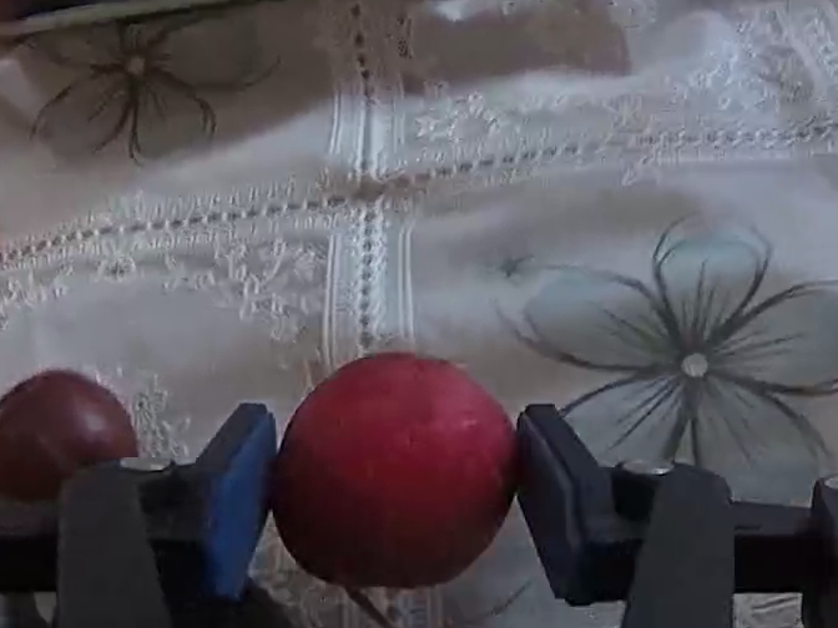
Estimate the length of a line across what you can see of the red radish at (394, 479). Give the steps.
Physical size ≈ 3.3 cm
Edges: (394, 353), (394, 587)
Size in pixels = 587 − 353 = 234 px
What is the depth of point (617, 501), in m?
0.095
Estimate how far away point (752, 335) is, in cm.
18.6
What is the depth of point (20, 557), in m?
0.083
